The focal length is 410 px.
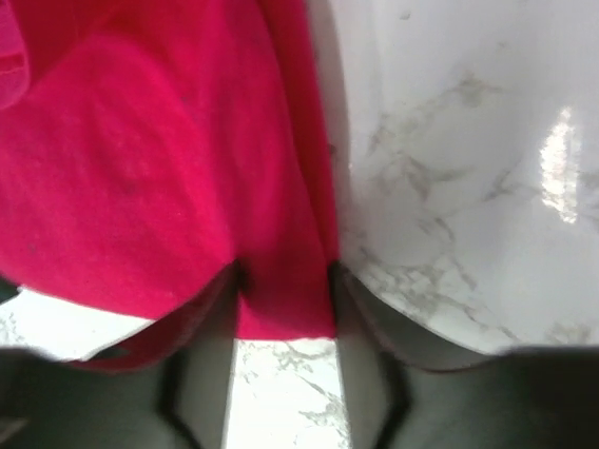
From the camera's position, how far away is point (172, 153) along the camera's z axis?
151 mm

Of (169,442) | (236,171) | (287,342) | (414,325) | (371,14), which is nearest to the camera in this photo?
(169,442)

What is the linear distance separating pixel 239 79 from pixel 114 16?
52 millimetres

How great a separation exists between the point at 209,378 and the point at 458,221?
0.283 ft

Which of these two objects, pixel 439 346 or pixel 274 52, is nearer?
pixel 439 346

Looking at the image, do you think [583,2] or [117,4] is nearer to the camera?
[583,2]

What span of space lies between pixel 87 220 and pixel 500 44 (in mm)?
160

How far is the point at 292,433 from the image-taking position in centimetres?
19.6

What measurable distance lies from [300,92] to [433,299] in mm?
82

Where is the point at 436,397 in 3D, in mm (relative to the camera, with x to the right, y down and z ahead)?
(16, 20, 48)

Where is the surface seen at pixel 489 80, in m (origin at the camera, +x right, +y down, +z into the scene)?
(0.052, -0.039, 0.112)

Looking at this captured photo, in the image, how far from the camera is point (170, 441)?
64 millimetres

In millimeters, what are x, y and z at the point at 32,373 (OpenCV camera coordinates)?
(-23, 13, 35)

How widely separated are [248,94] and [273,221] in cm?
4.2

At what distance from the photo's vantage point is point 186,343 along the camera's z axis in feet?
0.261

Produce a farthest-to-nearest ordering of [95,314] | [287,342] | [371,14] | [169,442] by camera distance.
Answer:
[95,314] → [287,342] → [371,14] → [169,442]

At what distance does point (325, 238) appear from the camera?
0.471 ft

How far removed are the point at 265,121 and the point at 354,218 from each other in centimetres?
4.5

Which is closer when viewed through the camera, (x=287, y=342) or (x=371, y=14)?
(x=371, y=14)

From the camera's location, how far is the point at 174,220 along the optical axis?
158 millimetres

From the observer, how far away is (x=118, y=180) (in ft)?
0.524

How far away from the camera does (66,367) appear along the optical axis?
0.040 metres

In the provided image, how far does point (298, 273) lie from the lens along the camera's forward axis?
0.468 ft
